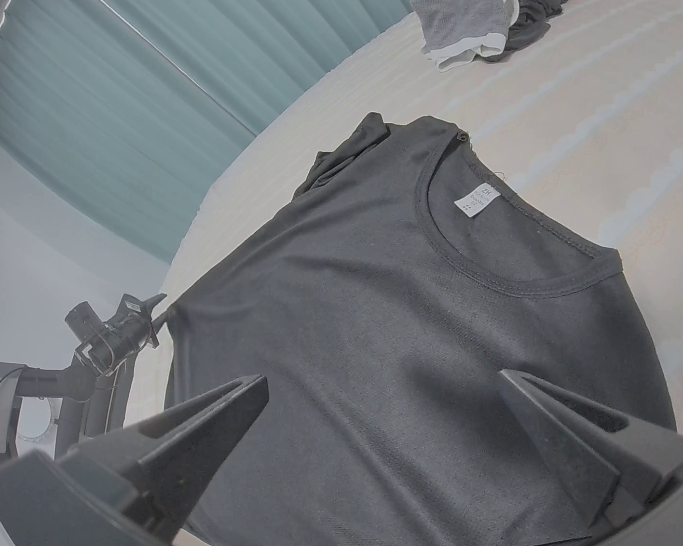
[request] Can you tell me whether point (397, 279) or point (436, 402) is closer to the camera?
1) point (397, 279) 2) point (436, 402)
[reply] 2
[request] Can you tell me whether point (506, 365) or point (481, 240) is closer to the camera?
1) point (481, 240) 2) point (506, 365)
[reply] 2
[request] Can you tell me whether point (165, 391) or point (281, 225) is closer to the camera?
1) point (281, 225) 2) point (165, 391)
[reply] 1
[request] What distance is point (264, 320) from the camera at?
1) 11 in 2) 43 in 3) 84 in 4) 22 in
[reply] 1
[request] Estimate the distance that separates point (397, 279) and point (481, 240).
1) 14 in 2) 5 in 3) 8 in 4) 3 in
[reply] 4
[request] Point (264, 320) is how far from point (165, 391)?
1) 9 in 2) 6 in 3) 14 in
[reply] 3
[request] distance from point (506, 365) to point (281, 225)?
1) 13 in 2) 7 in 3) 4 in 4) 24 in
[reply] 1
